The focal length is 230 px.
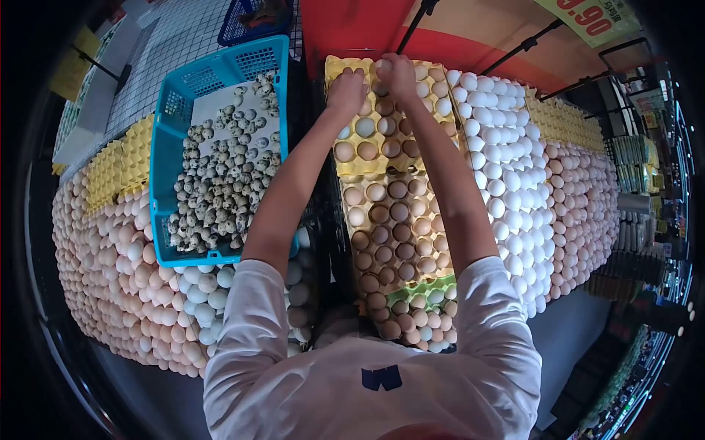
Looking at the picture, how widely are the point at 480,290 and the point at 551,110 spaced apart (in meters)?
0.844

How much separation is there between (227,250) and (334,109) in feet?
1.096

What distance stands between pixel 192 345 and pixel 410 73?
807 millimetres

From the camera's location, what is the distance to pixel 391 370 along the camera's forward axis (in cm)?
25.8

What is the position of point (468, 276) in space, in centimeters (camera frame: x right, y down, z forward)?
(12.7, 6.3, 24.8)

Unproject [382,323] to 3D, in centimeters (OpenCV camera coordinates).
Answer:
(4.5, 22.8, 48.4)

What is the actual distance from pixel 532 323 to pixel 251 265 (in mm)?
802

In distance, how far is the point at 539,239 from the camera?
451 millimetres

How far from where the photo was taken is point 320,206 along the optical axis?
22.07 inches

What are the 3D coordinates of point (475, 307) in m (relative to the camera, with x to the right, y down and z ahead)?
(0.131, 0.096, 0.227)

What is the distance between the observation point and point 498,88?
435 millimetres

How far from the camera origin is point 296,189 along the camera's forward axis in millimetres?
300

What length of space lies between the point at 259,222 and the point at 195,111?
0.469 metres

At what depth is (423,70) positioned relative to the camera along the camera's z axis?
0.427 m

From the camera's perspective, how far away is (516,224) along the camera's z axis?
17.76 inches

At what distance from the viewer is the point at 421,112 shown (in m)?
0.329

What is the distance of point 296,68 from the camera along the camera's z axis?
17.29 inches
